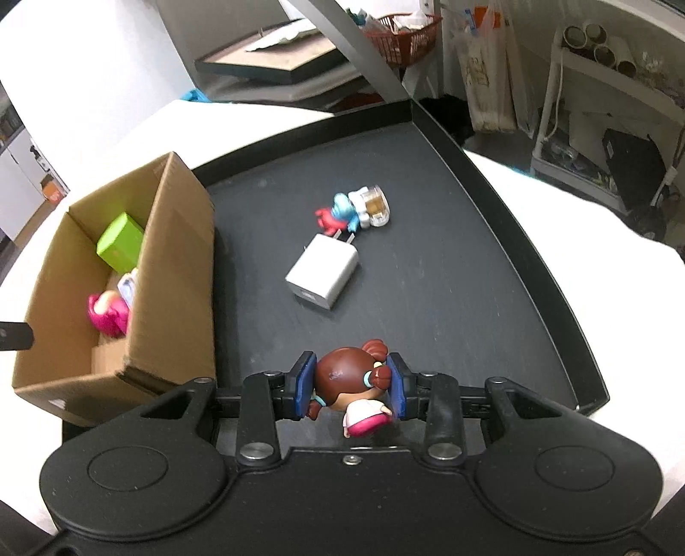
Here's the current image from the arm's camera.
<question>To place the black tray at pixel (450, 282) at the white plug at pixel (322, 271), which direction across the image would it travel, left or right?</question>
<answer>Left.</answer>
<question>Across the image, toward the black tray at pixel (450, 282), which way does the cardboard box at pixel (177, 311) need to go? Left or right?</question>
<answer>Right.</answer>
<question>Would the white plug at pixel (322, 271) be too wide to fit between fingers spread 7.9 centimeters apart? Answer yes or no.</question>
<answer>No.</answer>
